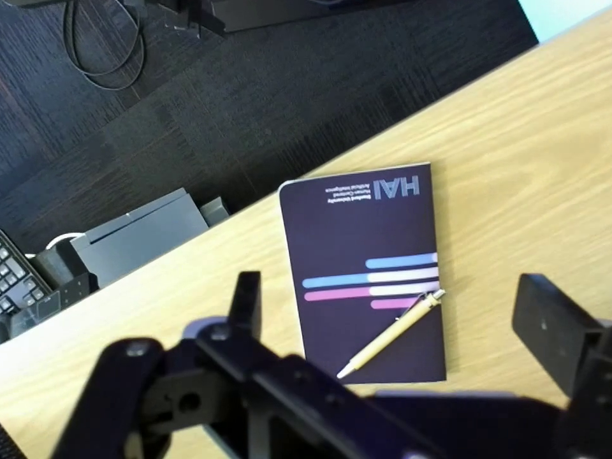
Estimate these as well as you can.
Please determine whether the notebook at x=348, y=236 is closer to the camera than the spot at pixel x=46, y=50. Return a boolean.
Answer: True
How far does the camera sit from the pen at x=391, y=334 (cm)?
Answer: Its depth is about 44.7 cm.
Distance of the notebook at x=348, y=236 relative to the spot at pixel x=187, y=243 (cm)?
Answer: That's roughly 16.4 cm.
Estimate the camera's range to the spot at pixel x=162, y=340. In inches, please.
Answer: That's 20.0 in.
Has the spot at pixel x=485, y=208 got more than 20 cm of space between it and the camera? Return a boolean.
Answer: True
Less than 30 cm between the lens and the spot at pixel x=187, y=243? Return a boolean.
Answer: False
